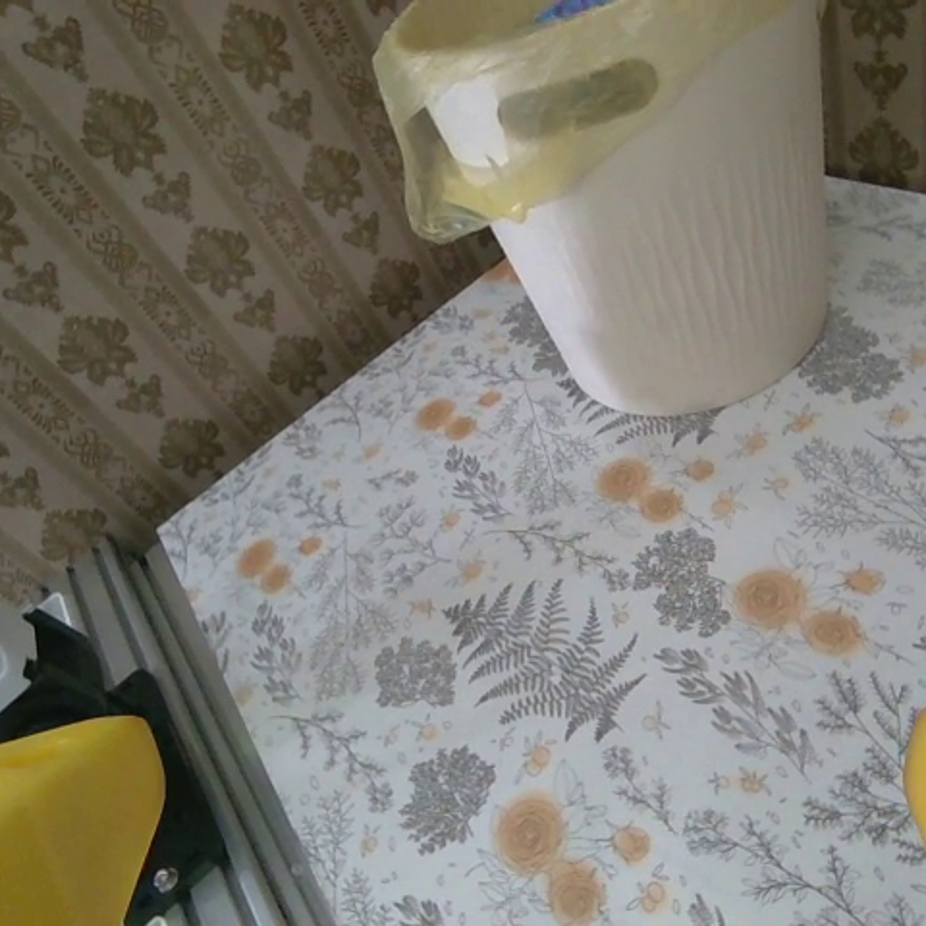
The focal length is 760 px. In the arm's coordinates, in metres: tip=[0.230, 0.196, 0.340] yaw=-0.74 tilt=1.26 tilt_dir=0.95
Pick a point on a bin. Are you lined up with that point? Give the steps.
Bin: at (631, 143)
Going straight down, the gripper lands: below the picture
Offset right in the picture ≈ 0.034 m
Offset up in the picture ≈ 0.369 m
Picture right, in the arm's axes = (cos(yaw), sin(yaw)) = (cos(-0.74), sin(-0.74)) = (0.738, -0.674)
Picture up, in the arm's axes = (-sin(yaw), cos(yaw)) = (0.674, 0.738)
Move = offset right * picture right + offset up * picture up = 0.034 * (0.738, -0.674) + 0.369 * (0.674, 0.738) = (0.274, 0.249) m
Target = tip + move = (0.230, 0.196) + (0.274, 0.249) = (0.504, 0.445) m
Distance to move = sqrt(0.274^2 + 0.249^2) = 0.370 m
Lined up (within 0.02 m)? 0.370 >= 0.02, so no
